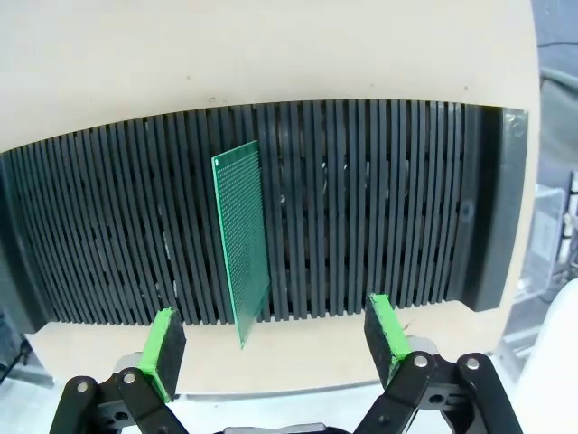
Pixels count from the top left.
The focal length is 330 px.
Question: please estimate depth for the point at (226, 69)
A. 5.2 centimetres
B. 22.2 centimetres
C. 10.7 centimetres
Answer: B.

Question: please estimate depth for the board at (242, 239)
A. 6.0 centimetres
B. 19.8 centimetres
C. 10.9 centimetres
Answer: B.

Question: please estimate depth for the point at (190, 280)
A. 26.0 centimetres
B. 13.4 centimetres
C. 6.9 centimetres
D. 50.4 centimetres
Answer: A.

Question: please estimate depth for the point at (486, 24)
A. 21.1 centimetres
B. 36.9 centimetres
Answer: A.

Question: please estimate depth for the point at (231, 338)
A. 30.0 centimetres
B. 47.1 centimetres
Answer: A.

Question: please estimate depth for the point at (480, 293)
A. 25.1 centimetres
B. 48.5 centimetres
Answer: A.

